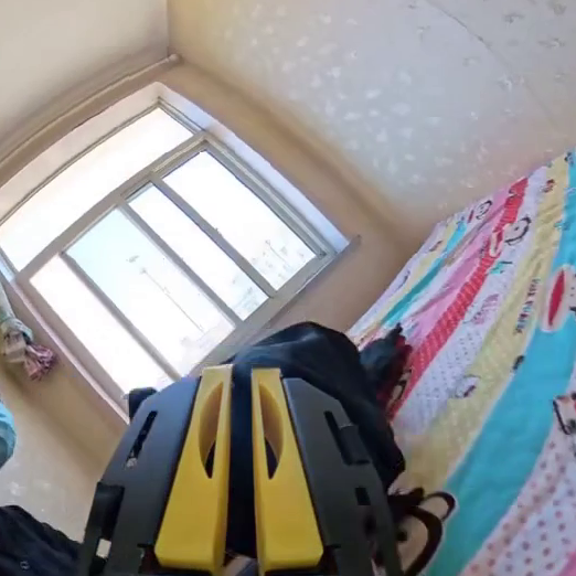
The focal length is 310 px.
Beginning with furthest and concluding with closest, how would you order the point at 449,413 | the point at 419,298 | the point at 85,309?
1. the point at 85,309
2. the point at 419,298
3. the point at 449,413

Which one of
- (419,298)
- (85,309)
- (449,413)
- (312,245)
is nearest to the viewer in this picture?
(449,413)

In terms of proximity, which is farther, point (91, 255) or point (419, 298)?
point (91, 255)

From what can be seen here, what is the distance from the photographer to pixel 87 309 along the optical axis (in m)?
1.483

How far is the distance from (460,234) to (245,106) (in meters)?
1.516

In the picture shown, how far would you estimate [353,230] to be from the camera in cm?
183.0

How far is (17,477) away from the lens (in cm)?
61.0

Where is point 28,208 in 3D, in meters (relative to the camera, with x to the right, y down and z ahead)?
(-1.675, -0.669, 1.612)

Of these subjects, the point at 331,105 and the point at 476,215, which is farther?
the point at 331,105

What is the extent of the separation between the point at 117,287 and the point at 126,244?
270 millimetres

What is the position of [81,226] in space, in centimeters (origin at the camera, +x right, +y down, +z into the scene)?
(-121.3, -44.3, 161.7)

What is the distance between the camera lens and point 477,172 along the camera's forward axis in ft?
4.043

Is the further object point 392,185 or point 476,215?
point 392,185

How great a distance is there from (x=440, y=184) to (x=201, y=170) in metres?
1.414

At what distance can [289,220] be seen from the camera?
1997mm

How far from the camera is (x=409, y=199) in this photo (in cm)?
161.9

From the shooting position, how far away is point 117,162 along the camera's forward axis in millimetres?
1845

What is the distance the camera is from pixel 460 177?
4.313 ft

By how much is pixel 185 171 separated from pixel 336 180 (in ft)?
3.093

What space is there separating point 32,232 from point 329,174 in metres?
1.895

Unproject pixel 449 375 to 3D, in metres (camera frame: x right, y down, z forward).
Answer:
(0.293, 0.137, 0.502)

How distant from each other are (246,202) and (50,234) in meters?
1.264

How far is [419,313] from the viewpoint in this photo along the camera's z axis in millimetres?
854
